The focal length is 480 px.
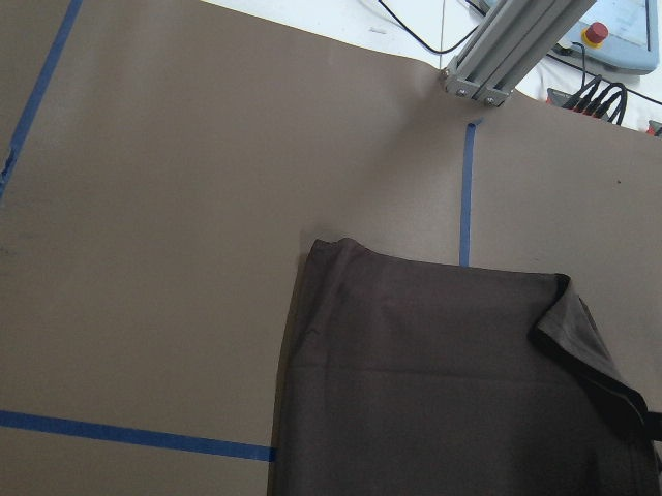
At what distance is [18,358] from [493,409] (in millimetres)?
375

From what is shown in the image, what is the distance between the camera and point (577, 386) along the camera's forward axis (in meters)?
0.44

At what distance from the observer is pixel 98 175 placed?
0.40 metres

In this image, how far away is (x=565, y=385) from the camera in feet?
1.43

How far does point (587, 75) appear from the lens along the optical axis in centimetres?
71.5

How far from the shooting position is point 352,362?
396 mm

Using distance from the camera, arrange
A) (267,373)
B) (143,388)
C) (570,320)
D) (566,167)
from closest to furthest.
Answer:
(143,388) < (267,373) < (570,320) < (566,167)

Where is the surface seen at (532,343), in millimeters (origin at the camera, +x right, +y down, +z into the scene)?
(185, 86, 444)

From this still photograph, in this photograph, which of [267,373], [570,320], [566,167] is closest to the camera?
[267,373]

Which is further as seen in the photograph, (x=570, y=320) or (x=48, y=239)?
(x=570, y=320)

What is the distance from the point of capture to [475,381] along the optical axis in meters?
0.42

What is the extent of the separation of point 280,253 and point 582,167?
35.4 cm

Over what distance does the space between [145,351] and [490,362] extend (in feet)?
0.95

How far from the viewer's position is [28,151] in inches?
15.30

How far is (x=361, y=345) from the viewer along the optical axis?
15.85 inches

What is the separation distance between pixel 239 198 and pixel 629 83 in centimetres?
65.7

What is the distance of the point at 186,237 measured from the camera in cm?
39.8

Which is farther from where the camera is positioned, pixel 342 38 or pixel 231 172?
pixel 342 38

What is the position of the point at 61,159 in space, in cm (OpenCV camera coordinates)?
(-22.1, -7.5, 39.3)

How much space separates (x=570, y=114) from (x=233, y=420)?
0.49 m

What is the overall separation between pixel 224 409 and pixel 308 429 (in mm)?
66

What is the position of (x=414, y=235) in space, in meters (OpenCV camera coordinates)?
(0.078, -0.015, 0.452)

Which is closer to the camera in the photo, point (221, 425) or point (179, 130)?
point (221, 425)
